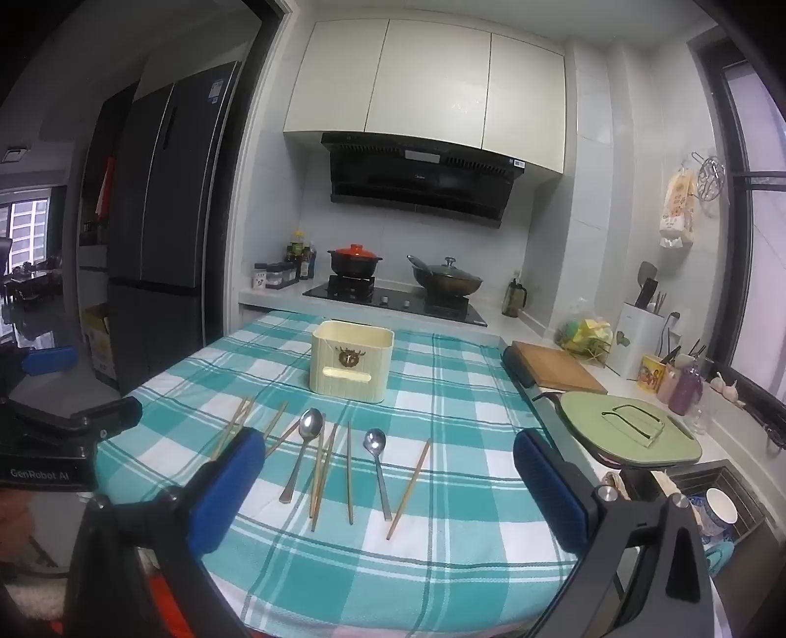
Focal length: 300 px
[request] Planning a pinch grasp on the cream utensil holder at x=350, y=355: how wide is it? No need to be exact.
[reply] 6 inches wide.
[request] Could you estimate how far the wooden cutting board is from the camera? No need to be exact.
[reply] It's roughly 28 inches from the lens.
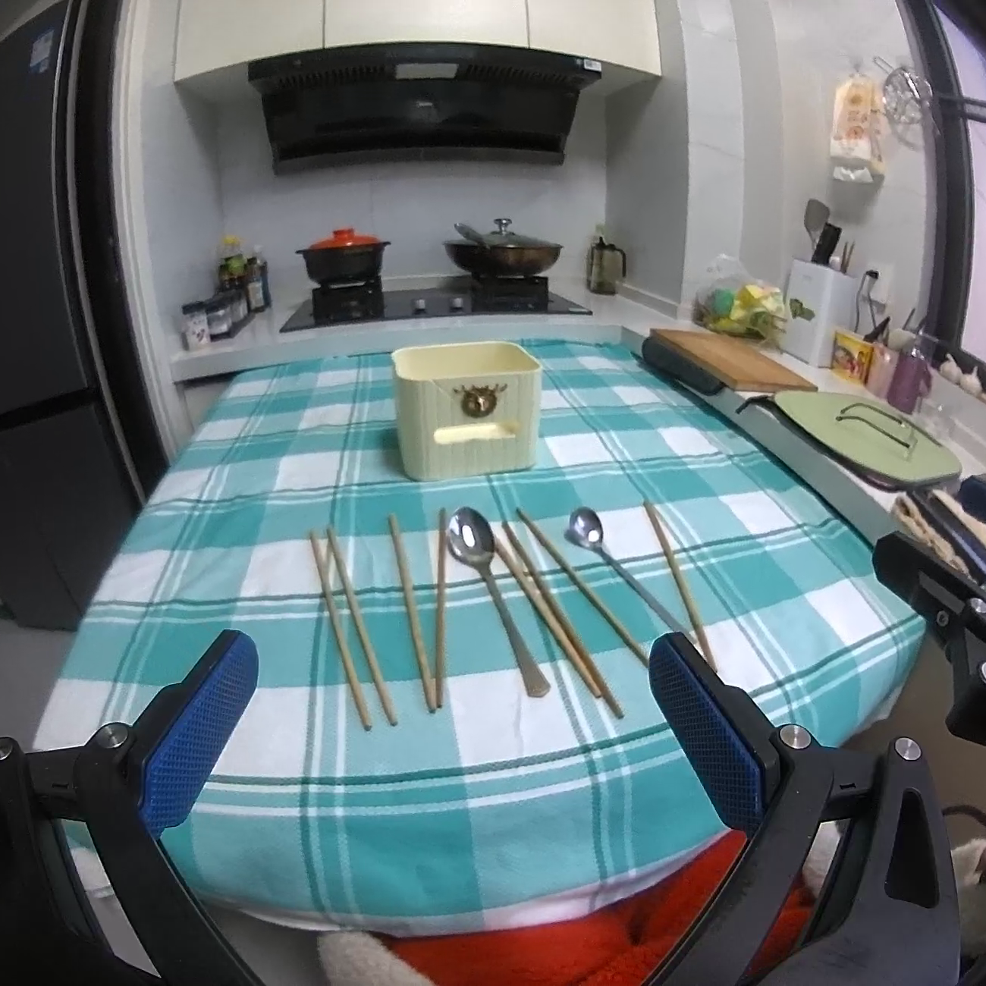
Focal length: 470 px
[request] Planning a pinch grasp on the cream utensil box at x=464, y=398: how wide is it? No need to be exact.
[reply] 6 inches wide.
[request] Could you estimate how far the cream utensil box at x=464, y=398 is from the camera? No need to be exact.
[reply] It's roughly 19 inches from the lens.
